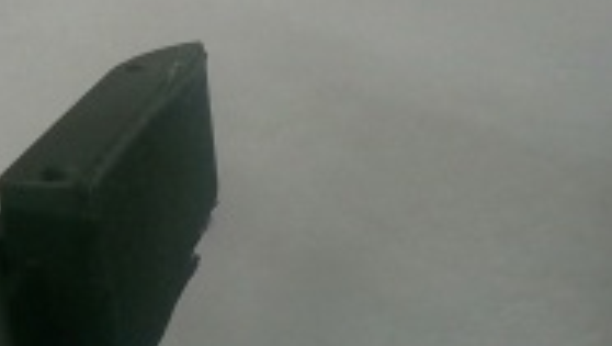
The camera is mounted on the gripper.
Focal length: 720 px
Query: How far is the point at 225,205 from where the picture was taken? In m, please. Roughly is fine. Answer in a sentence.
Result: It's 0.12 metres away.
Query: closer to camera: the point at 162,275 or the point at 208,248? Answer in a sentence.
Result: Pretty sure it's the point at 162,275.
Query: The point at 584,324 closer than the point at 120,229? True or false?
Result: false
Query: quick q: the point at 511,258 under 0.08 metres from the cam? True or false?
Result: false
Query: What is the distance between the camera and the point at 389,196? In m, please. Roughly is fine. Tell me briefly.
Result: Estimated at 0.12 metres.
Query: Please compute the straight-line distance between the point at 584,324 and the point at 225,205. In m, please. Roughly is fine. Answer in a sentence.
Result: My estimate is 0.06 metres.
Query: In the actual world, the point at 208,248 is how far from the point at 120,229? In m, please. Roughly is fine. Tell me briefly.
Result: Looks like 0.05 metres.
